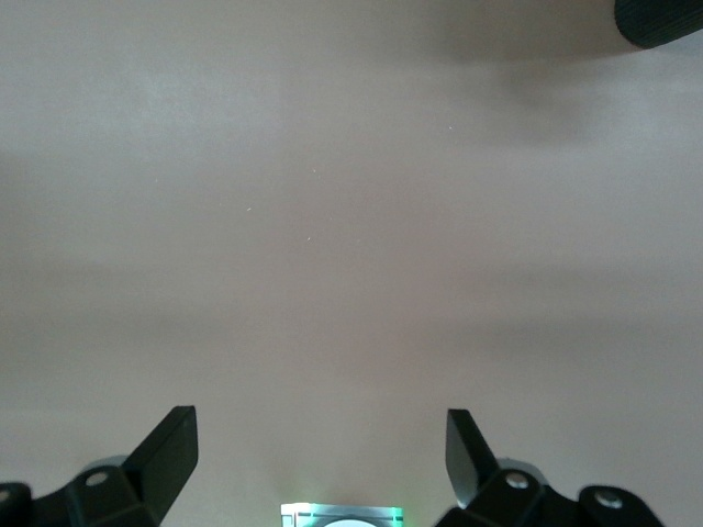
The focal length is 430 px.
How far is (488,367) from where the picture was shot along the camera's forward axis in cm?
60.3

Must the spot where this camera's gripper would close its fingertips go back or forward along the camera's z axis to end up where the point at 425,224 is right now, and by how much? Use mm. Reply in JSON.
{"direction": "forward", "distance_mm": 399}

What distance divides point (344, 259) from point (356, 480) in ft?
1.16

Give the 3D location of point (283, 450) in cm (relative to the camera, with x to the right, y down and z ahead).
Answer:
(-10.9, 28.7, 65.4)

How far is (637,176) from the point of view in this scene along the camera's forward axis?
1.754ft

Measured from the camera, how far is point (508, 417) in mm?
620

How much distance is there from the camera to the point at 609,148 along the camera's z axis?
0.53 meters

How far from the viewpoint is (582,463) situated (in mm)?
630

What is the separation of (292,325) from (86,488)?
505 millimetres

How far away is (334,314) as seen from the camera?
598 millimetres

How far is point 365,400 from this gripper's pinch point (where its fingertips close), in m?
0.48

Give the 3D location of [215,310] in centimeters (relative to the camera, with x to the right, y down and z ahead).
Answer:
(-19.8, 6.4, 60.6)

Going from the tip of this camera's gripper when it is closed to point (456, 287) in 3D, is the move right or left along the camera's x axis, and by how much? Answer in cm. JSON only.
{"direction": "right", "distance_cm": 15.0}

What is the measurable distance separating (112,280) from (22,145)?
0.696 ft

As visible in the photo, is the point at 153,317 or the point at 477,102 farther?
the point at 153,317

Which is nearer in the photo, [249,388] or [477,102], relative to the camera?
[477,102]

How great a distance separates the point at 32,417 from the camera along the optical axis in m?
0.66

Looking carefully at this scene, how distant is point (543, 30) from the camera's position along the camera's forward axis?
0.50m

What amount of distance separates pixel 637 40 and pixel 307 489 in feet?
2.48

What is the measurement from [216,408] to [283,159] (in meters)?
0.39

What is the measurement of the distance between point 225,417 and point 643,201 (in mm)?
657

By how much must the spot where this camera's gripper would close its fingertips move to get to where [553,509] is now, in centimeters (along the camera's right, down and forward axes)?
(5.8, -0.1, -6.3)

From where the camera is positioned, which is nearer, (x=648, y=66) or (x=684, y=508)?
(x=648, y=66)

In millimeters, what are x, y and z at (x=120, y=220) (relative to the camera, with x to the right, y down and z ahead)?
(-323, -62, 583)

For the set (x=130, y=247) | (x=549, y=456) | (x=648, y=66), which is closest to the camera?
(x=648, y=66)

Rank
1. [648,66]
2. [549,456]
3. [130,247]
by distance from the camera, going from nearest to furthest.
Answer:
[648,66] → [130,247] → [549,456]

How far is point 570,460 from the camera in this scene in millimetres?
630
